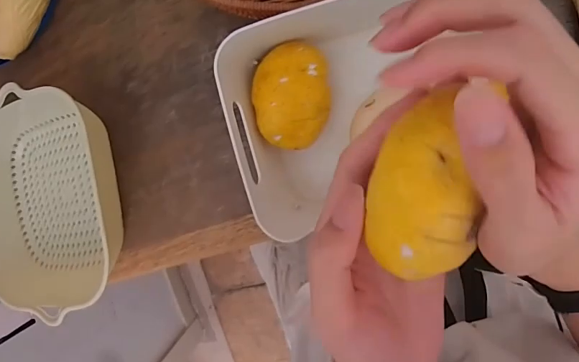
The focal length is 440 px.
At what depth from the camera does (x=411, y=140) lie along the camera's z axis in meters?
0.157

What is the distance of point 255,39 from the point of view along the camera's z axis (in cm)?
31.9

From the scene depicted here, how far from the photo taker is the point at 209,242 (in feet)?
1.502

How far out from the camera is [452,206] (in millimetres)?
156

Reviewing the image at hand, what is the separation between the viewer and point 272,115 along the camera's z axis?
0.370 m

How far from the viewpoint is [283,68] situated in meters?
0.356

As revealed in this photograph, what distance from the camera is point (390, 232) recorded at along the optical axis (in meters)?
0.171

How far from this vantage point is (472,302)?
1.163 ft

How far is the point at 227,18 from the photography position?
0.421 m

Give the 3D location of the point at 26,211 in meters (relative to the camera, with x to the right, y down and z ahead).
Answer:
(-0.345, 0.023, 0.500)

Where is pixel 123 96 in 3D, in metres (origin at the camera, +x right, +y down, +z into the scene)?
(-0.182, -0.094, 0.449)

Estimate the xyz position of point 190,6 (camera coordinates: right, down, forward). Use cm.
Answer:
(-10.9, -17.9, 42.6)
